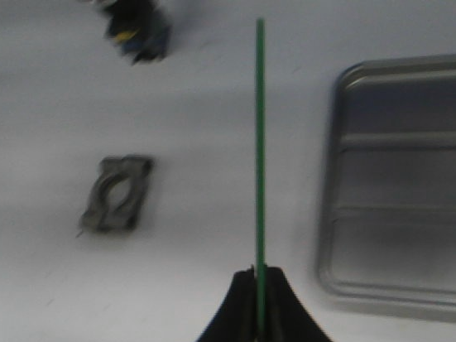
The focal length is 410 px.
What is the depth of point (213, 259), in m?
0.269
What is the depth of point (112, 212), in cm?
29.2
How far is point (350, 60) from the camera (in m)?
0.287
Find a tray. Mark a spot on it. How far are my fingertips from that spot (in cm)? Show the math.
Where the fingertips would meet: pixel (262, 301), depth ≈ 11.7 cm
Tray: pixel (428, 183), depth ≈ 24.1 cm
Ahead = object depth - fingertip depth = 24.1 - 11.7 = 12.4 cm
Right of the fingertips ≈ 10.1 cm
Down from the fingertips ≈ -3.5 cm
Total distance = √(ahead² + right² + down²) = √(12.4² + 10.1² + (-3.5)²) = 16.4 cm
